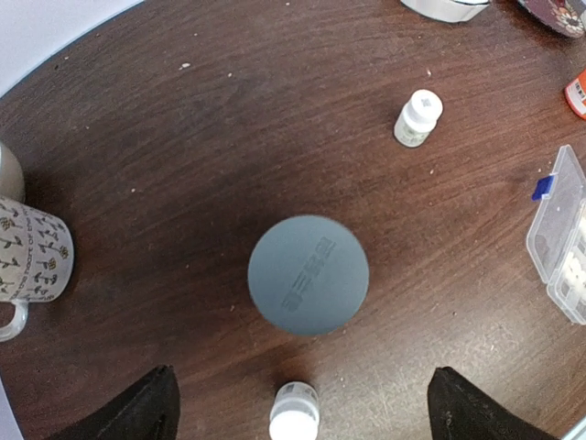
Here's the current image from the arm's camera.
**Question:** In a coordinate system for this image where y increases upward, would the small white bottle @ x=419, y=115 get a higher y value than the cream mug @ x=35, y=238?
(A) yes
(B) no
**Answer:** A

**Question:** With pixel columns counted from the left edge, is the centre column minus the cream mug's column negative or positive?
(A) negative
(B) positive
**Answer:** B

**Question:** Would the small white bottle @ x=419, y=115 be right of centre in a horizontally flipped copy of this image?
(A) yes
(B) no
**Answer:** B

**Question:** Tapping the cream mug on its right edge sends it which way, away from the centre or toward the centre of the image?
(A) toward the centre
(B) away from the centre
**Answer:** B

**Question:** If the small white bottle @ x=419, y=115 swapped spots with whatever lies at the centre of the frame, would the centre item head right or left?
(A) left
(B) right
**Answer:** B

**Question:** Would the cream mug have a bigger row number than the small white bottle @ x=419, y=115 in an image array where row 0 is the top?
(A) yes
(B) no
**Answer:** A

